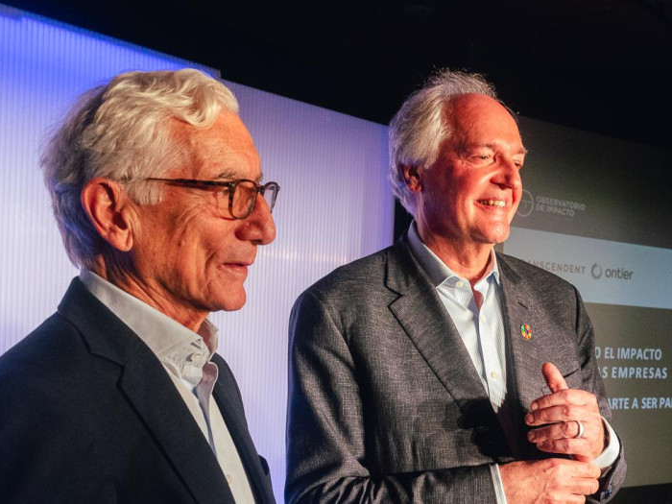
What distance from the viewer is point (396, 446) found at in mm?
1621

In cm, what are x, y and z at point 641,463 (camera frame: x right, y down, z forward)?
(170, 118, 465)

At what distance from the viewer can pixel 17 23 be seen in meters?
3.02

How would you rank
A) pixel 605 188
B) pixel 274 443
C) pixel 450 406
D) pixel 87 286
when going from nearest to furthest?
1. pixel 87 286
2. pixel 450 406
3. pixel 274 443
4. pixel 605 188

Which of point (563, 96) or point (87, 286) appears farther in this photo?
point (563, 96)

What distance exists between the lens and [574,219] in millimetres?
4456

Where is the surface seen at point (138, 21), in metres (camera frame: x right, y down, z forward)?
(-0.77, -0.90, 3.43)

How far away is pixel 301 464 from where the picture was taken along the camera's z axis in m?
1.61

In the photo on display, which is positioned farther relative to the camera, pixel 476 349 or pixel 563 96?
pixel 563 96

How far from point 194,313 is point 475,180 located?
79 cm

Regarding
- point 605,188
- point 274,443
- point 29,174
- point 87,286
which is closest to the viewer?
point 87,286

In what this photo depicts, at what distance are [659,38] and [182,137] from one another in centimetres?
366

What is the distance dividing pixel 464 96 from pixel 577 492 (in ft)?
2.96

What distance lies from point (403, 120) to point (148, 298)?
3.11 ft

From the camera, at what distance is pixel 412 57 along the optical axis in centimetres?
467

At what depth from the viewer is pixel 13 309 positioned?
2987mm

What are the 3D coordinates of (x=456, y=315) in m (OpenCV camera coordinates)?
(0.26, 0.13, 1.80)

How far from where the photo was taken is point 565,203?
174 inches

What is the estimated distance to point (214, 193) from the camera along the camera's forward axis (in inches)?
49.1

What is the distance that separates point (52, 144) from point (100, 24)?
216 centimetres

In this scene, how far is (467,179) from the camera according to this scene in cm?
184

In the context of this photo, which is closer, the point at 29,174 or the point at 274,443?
the point at 29,174

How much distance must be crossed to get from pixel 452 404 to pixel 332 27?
2967 millimetres
